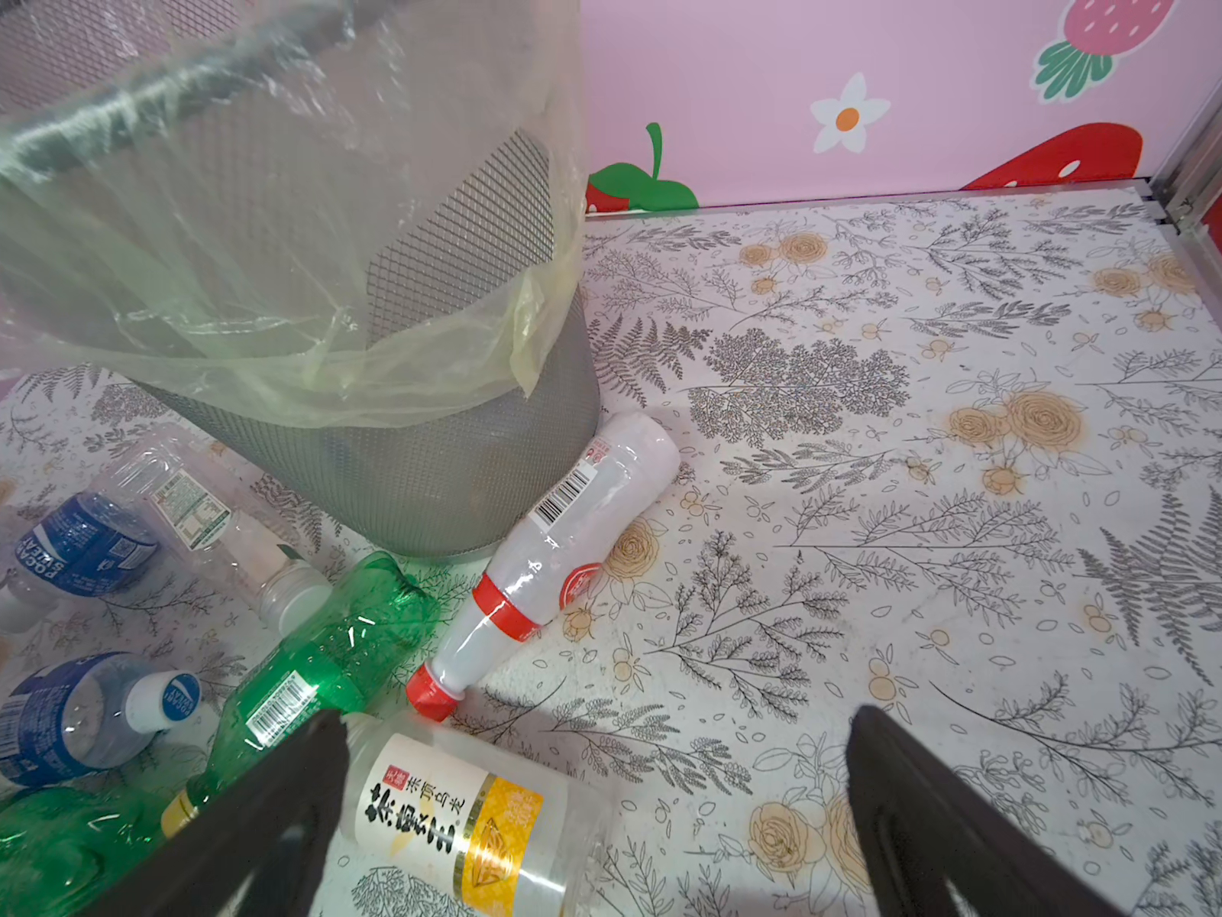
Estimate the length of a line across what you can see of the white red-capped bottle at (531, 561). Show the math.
Physical span ~ 5.3 cm
Opposite edges: (505, 538), (575, 600)
Apparent span = sqrt((575 - 505)**2 + (600 - 538)**2) = 94 px
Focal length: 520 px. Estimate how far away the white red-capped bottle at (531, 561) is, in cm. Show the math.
Depth = focal length * physical span / apparent span = 520 * 5.3 / 94 = 29.3 cm
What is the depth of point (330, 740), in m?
0.089
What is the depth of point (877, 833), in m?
0.085
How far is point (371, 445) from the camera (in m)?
0.234
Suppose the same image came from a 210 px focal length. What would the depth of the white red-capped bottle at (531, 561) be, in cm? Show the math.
Depth = focal length * physical span / apparent span = 210 * 5.3 / 94 = 11.8 cm
